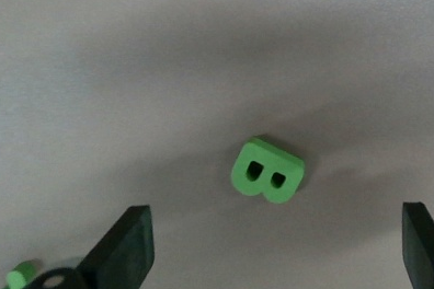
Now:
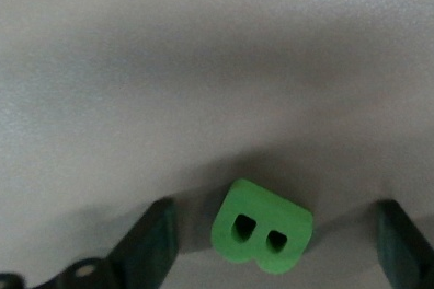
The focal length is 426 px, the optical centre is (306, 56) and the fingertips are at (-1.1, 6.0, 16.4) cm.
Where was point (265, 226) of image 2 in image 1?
[270, 170]
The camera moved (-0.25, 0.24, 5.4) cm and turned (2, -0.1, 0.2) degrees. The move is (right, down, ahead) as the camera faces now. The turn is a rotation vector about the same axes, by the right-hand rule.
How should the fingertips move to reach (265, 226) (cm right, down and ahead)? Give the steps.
Match in image 1: (270, 170)
Lens distortion: small
Corrected for the turn = (270, 170) rotated by (-2, 0.1, -0.2) degrees = (271, 186)
Disparity in y = 186 - 226 = -40 px
Pixels from centre = 186 - 56 = 130 px
Depth = (focal length * move down - pixels from centre * move ahead) / disparity = (426 * 0.24 - 130 * 5.4) / (-40) = (102.24 - 702) / (-40) = -599.76 / (-40) = 15.0 cm
Right of the camera = (x - centre x) * depth / focal length = (265 - 306) * 15.0 / 426 = -1.4 cm
Down from the camera = (y - centre y) * depth / focal length = (226 - 56) * 15.0 / 426 = 6.0 cm
From the fingertips = (right, down, depth) - fingertips = (-1.4, 6.0, 15.0) - (-1.1, 6.0, 16.4) = (-0.3, 0.0, -1.4) cm
Would closing now pinch that exact spot? yes
